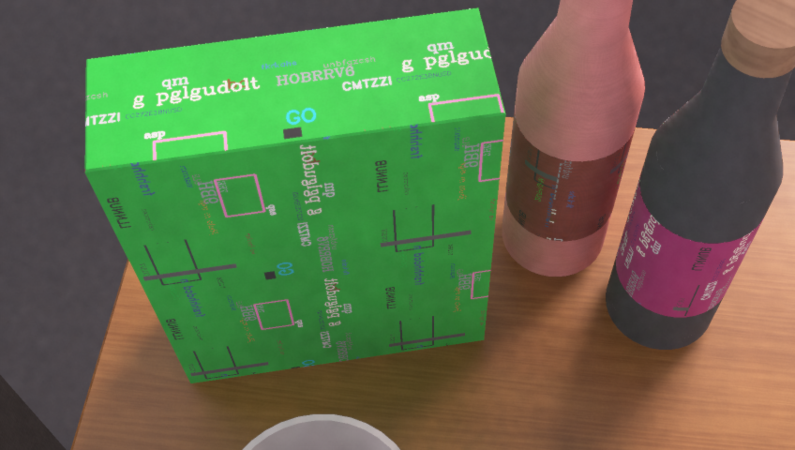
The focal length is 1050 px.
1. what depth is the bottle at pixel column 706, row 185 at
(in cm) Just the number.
44.9
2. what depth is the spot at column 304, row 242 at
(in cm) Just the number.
46.4
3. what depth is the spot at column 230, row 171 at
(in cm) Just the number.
41.0
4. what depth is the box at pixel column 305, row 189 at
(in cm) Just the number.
42.9
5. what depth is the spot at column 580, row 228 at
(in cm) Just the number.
55.6
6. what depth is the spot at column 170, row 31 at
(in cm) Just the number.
189.2
